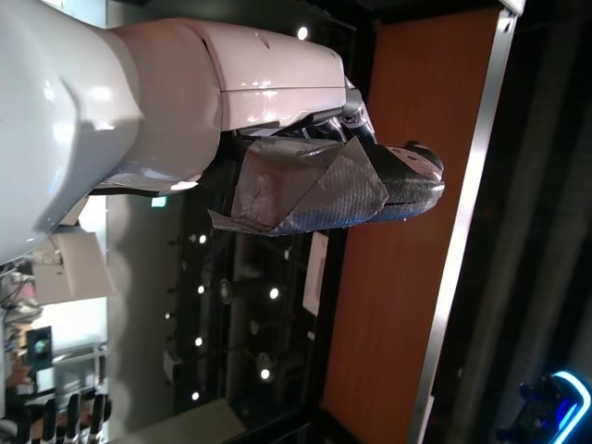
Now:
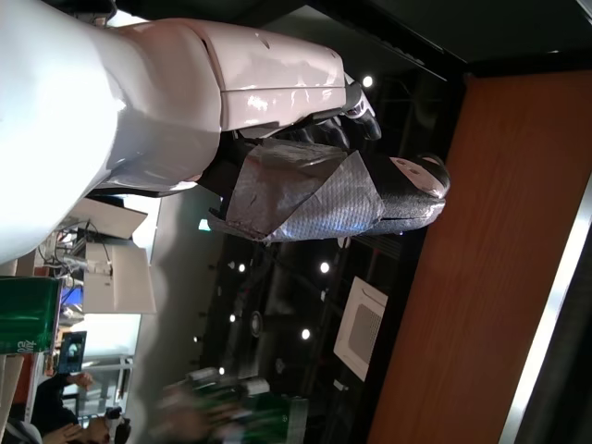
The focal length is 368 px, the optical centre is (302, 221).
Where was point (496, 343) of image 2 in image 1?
[419, 268]
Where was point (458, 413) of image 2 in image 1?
[395, 333]
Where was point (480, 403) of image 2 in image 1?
[411, 322]
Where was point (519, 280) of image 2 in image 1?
[433, 210]
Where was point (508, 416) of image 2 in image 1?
[432, 327]
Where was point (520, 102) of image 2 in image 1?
[422, 44]
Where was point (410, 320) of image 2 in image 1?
[349, 261]
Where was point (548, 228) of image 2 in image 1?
[452, 160]
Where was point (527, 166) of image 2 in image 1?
[432, 105]
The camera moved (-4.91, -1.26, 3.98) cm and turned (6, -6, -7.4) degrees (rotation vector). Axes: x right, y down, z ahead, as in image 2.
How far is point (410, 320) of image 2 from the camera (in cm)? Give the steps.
Same point in image 1: (349, 261)
Lens distortion: small
With the camera's turn undone = (349, 261) rotated by (-6, 6, 7.4) degrees = (382, 310)
Parallax in x = 382 - 410 = -28 px
Pixels from centre = 382 - 302 = 80 px
Depth = (focal length · move right - pixels from centre · move ahead) / parallax = (368 · (-4.91) - 80 · 3.98) / (-28) = (-1806.88 - 318.4) / (-28) = -2125.28 / (-28) = 75.9 cm
